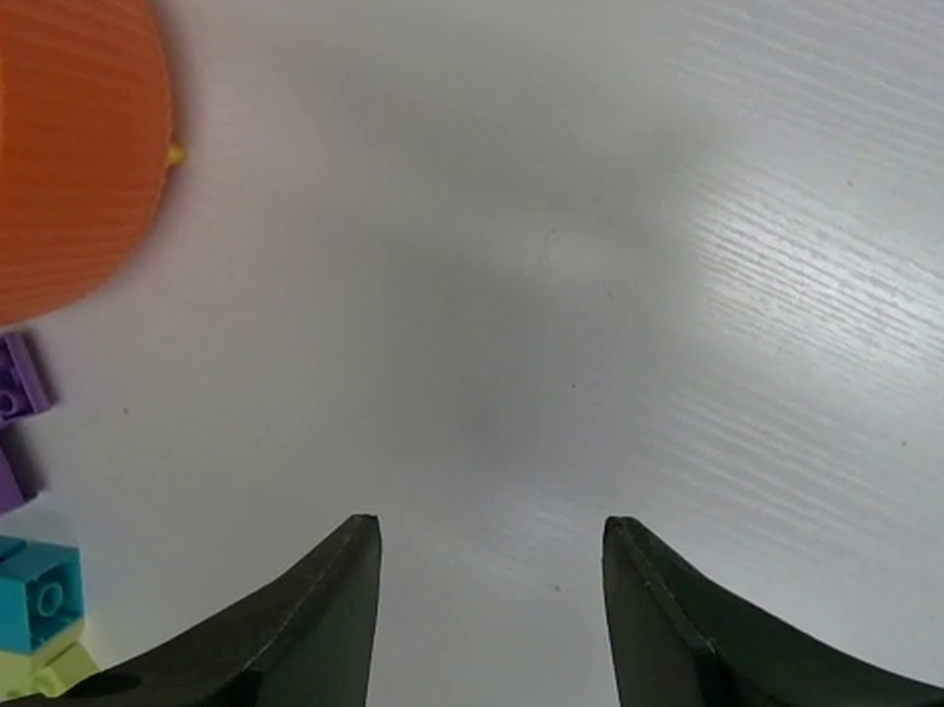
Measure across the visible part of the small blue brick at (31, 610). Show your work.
Physical size: about 4.2 cm
Edge pixels: (26, 545), (34, 649)
Size in pixels = sqrt((34 - 26)^2 + (649 - 545)^2) = 104 px
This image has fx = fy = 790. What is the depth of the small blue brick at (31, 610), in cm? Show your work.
Depth = focal length * physical size / size in pixels = 790 * 4.2 / 104 = 31.9 cm
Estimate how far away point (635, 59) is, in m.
0.239
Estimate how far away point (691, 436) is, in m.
0.266
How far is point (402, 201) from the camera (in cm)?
26.2
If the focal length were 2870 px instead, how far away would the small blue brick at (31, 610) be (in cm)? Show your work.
Depth = focal length * physical size / size in pixels = 2870 * 4.2 / 104 = 115.9 cm
